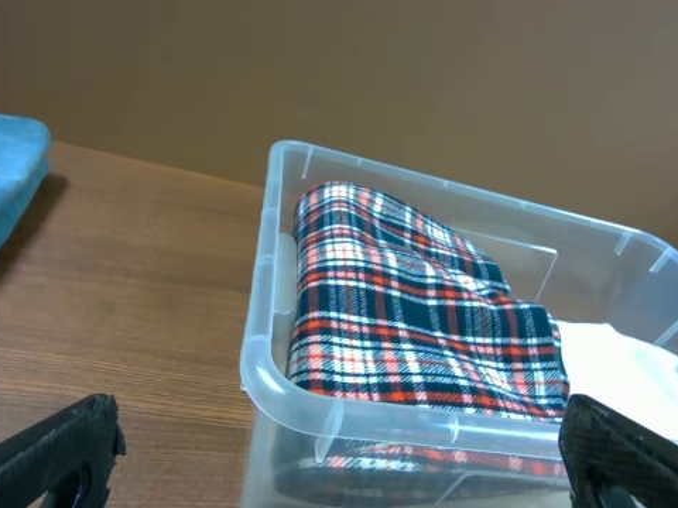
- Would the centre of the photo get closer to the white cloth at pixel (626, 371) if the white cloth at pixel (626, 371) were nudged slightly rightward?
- no
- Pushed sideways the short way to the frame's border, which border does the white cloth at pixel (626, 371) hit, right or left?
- right
